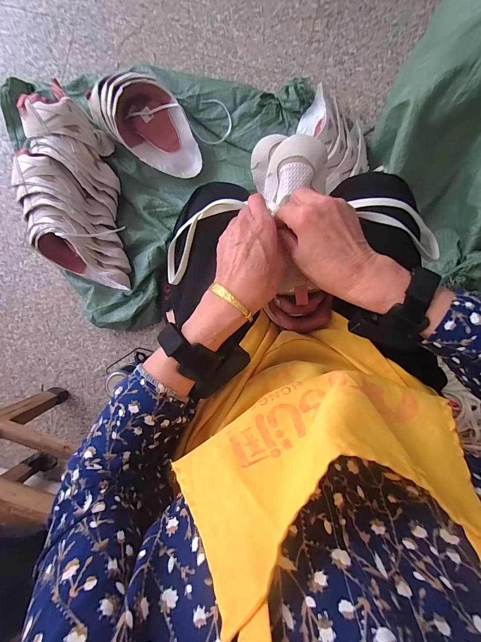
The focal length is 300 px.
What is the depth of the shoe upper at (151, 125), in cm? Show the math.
Edges: (97, 81), (202, 169)
Actual size ~ 32.8 cm
Size in the image = sqrt((202 - 97)**2 + (169 - 81)**2) = 137 px
Depth = focal length * actual size / size in the image = 300 * 32.8 / 137 = 71.8 cm
